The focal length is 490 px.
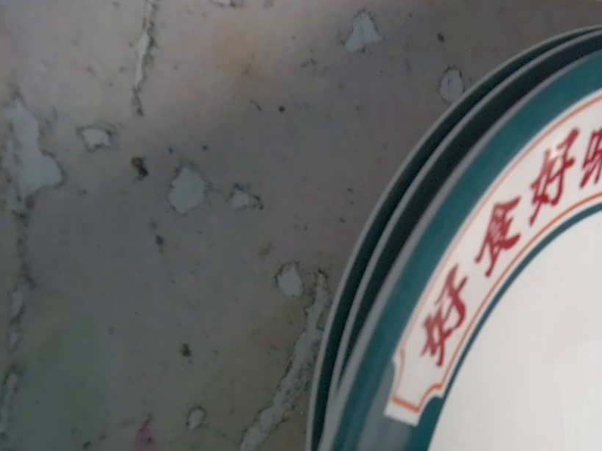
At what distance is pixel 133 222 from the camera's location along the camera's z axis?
104 millimetres

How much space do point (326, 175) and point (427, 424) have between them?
5.7cm

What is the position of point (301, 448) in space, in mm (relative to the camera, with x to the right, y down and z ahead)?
(0, 47, 108)

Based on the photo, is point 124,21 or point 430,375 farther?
point 124,21

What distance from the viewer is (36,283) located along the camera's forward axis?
100 millimetres

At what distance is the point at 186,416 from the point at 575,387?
0.09 metres

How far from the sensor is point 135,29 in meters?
0.10

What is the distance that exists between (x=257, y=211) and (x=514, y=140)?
0.05 m

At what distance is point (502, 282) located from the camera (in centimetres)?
8.5

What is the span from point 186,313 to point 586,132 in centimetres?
8.3

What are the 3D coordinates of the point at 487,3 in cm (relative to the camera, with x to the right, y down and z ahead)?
(4.5, -4.8, 12.3)

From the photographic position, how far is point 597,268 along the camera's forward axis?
4.00 inches

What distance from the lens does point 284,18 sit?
0.366 feet

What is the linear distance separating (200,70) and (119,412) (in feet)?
0.21

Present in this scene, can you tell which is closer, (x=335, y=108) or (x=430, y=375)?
(x=430, y=375)

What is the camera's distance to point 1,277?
0.10 metres

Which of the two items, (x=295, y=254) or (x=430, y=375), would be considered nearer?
(x=430, y=375)

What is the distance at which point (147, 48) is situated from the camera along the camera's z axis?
0.347 feet

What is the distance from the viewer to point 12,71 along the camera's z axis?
3.97 inches

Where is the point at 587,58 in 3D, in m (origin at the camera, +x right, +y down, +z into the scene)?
(0.050, -0.027, 0.085)

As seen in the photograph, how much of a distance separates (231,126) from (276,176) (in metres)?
0.01
